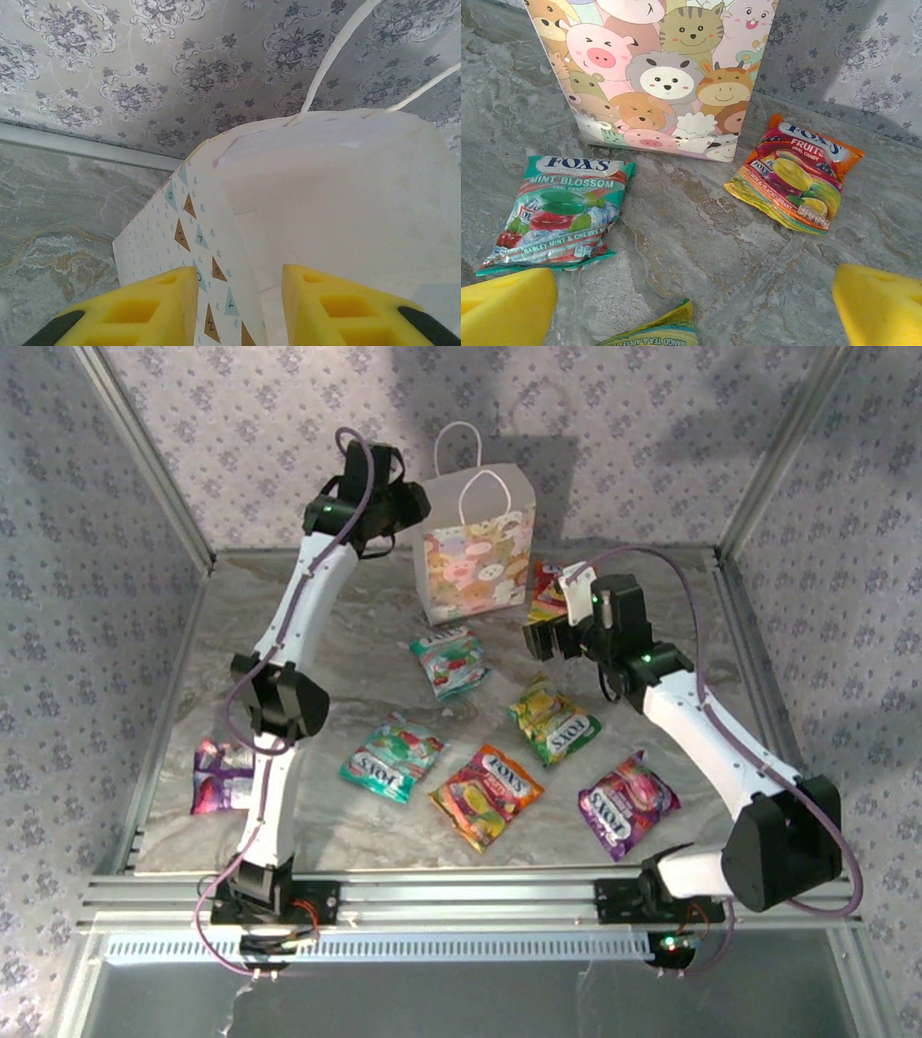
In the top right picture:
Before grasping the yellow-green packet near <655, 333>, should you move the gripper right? Nope
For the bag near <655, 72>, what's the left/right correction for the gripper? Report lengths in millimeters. 34 millimeters to the left
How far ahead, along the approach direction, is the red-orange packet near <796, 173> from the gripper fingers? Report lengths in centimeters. Around 24.4 centimeters
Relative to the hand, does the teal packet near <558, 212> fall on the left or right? Left
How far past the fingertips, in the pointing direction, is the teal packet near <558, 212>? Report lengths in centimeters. Around 18.4 centimeters
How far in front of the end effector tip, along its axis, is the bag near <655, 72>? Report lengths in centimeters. Around 20.6 centimeters
